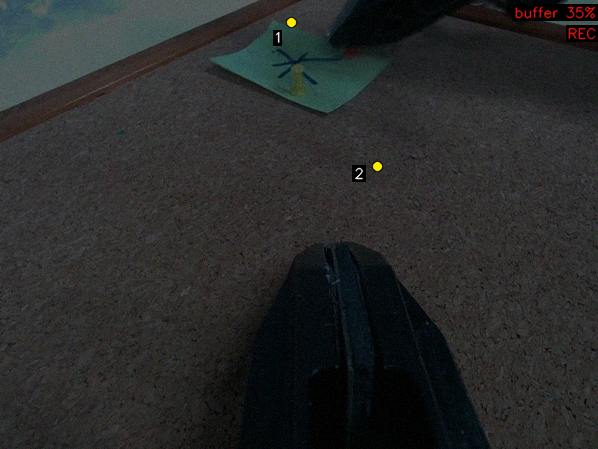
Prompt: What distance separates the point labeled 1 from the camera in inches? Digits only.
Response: 8.7

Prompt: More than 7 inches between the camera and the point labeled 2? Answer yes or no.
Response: no

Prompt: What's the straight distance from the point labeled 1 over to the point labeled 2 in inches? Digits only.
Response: 5.4

